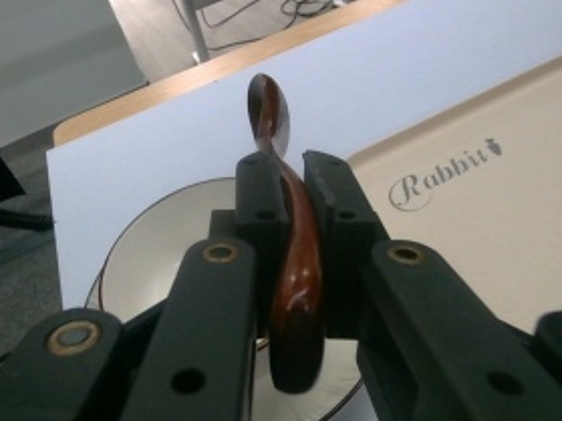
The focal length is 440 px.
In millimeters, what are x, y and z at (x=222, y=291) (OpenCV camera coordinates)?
(-9, 12, 68)

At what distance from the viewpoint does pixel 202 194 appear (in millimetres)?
259

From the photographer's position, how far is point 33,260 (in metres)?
1.274

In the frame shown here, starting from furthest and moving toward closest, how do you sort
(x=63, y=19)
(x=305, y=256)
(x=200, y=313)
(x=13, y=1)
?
(x=63, y=19) → (x=13, y=1) → (x=305, y=256) → (x=200, y=313)

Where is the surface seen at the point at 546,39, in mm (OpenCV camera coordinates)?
(260, -168, 434)

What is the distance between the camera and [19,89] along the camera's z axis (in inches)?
62.36

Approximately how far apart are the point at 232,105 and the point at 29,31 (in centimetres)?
144.6

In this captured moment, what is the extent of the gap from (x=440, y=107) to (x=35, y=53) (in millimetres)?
1629

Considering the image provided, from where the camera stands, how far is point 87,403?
5.1cm

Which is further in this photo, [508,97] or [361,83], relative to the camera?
[361,83]

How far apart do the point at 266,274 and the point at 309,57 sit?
0.451 m

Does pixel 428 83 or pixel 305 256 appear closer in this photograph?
pixel 305 256

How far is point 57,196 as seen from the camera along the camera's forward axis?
1.303ft

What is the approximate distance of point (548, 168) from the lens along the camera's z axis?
31.5 centimetres

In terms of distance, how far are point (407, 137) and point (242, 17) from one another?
226.1cm

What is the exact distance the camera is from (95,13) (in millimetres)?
1570

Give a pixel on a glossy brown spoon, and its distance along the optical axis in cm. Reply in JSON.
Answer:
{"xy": [295, 260], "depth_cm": 8.6}

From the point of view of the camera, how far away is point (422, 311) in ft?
0.213
